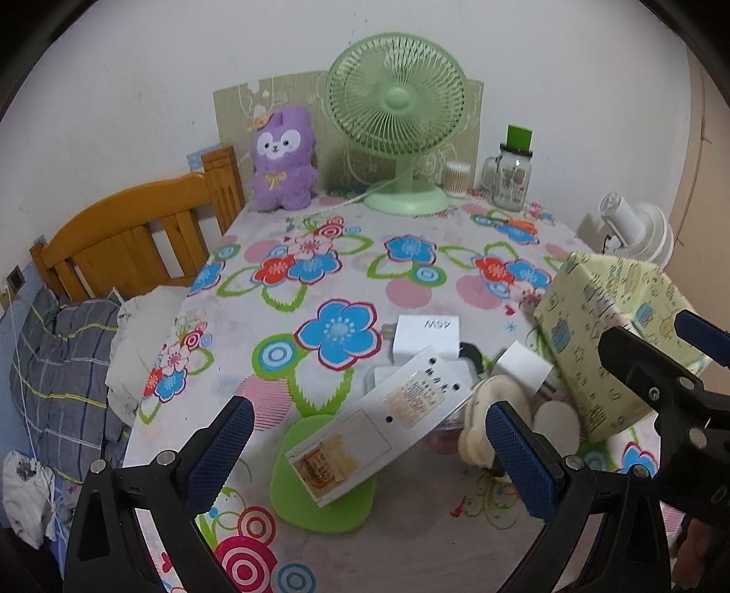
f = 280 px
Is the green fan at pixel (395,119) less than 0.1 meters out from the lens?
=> No
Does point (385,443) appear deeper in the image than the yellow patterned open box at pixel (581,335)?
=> No
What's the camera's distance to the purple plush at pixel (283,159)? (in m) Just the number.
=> 0.443
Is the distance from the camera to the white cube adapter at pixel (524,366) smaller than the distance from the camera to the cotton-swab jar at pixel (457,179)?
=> Yes
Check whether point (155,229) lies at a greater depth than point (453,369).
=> Yes
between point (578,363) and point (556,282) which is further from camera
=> point (556,282)
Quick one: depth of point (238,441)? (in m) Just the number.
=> 0.092
